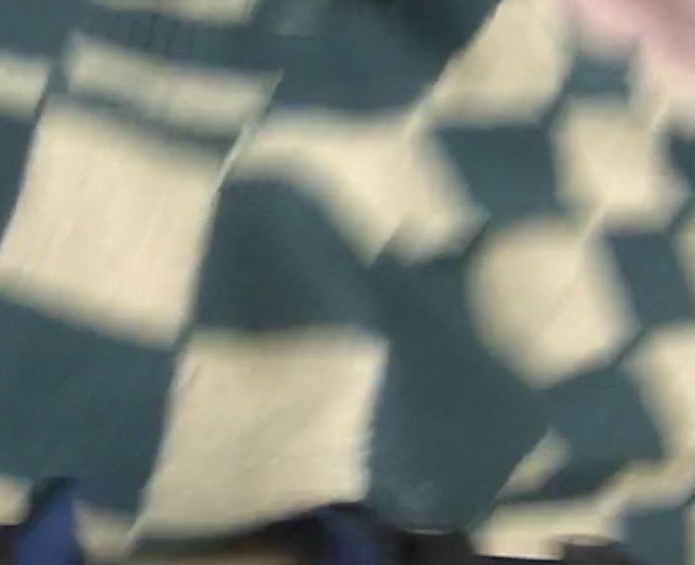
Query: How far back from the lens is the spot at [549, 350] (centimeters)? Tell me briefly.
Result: It's about 18.4cm away.
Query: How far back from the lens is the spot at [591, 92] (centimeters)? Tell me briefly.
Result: It's about 22.0cm away.
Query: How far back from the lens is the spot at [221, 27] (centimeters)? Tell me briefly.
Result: It's about 19.6cm away.
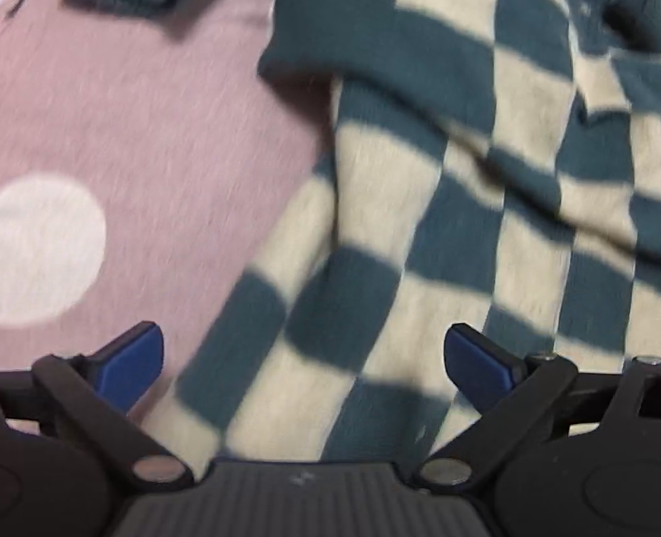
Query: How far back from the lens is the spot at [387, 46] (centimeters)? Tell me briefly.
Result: It's about 18.8cm away.
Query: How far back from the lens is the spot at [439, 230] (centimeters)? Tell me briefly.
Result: It's about 20.5cm away.
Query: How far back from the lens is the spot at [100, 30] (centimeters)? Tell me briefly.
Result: It's about 19.9cm away.
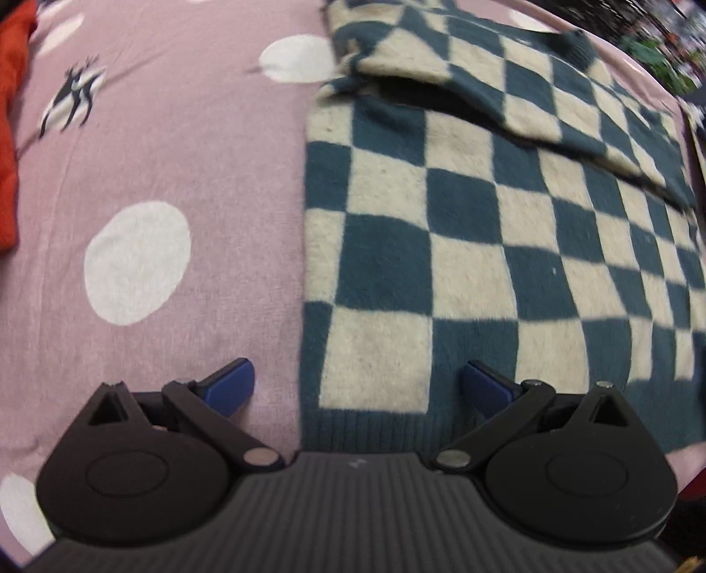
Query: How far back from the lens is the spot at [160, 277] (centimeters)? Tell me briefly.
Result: It's about 15.3cm away.
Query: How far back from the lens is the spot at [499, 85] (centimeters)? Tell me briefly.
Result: It's about 21.4cm away.
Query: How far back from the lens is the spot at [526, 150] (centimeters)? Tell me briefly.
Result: It's about 21.2cm away.
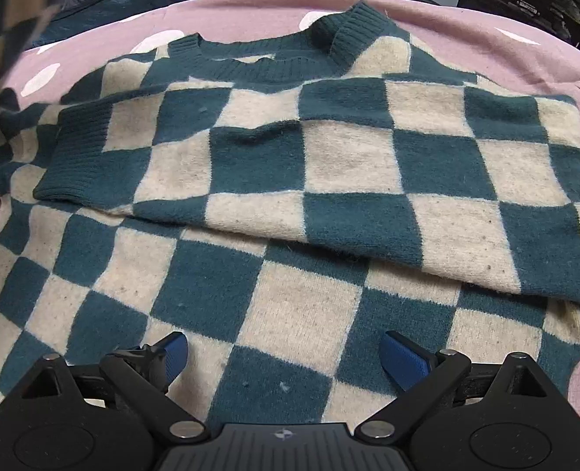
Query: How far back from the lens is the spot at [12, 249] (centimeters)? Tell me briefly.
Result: It's about 18.9cm away.
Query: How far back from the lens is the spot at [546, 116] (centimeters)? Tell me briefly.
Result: It's about 15.3cm away.
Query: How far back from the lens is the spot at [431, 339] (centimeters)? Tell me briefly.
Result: It's about 13.2cm away.
